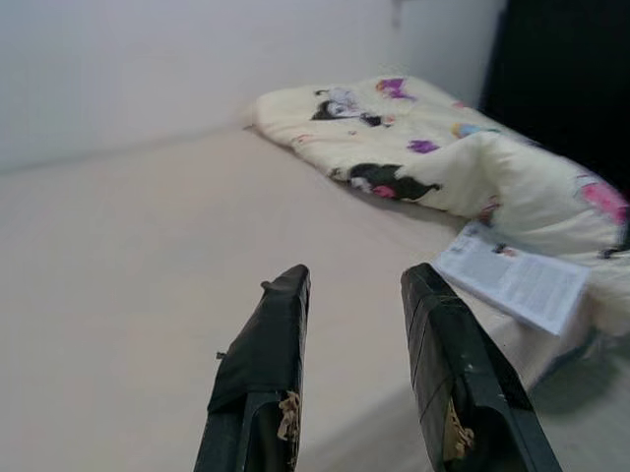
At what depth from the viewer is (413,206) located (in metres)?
0.78

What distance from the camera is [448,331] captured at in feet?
0.24

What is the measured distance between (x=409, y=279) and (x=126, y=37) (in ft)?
3.24

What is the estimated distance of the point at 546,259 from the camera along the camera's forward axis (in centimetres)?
63.4

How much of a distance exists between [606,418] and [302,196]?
828 mm

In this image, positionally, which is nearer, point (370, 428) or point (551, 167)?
point (370, 428)

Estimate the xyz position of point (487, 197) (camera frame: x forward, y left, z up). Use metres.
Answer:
(0.672, -0.290, 0.057)

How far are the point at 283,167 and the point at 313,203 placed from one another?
156 millimetres

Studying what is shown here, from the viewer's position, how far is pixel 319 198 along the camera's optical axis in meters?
0.80

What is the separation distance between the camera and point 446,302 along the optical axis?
8.2cm

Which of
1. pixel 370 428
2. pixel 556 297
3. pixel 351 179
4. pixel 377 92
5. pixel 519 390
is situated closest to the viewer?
pixel 519 390

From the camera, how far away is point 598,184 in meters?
0.61

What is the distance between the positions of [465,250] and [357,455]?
354 mm

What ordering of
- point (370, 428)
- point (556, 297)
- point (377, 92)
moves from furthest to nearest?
point (377, 92), point (556, 297), point (370, 428)

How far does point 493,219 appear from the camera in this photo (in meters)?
0.67

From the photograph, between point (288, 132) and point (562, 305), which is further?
point (288, 132)

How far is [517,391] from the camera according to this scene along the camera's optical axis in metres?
0.07

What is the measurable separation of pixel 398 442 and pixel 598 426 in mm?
637

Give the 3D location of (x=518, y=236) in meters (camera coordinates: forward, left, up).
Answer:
(0.647, -0.329, -0.009)

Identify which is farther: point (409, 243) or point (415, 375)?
point (409, 243)

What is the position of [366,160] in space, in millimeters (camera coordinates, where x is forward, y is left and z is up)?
(809, -105, 141)

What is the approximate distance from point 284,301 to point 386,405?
44.4 centimetres

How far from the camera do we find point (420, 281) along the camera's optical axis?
94mm
